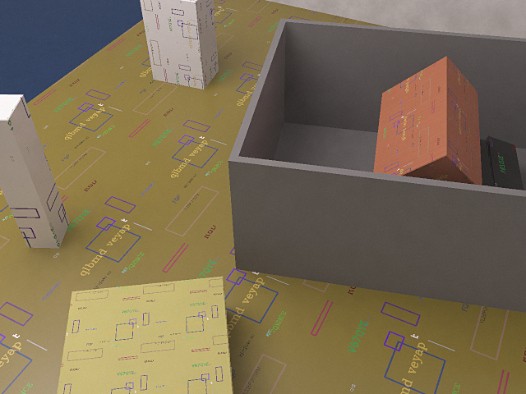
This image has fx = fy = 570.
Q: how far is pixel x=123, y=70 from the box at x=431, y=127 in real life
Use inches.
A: 23.5 inches
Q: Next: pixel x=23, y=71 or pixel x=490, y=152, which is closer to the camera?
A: Pixel x=490, y=152
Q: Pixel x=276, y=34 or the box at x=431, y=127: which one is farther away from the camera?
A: Pixel x=276, y=34
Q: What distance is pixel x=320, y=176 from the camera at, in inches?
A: 21.5 inches
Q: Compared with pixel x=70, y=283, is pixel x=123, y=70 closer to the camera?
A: Nope
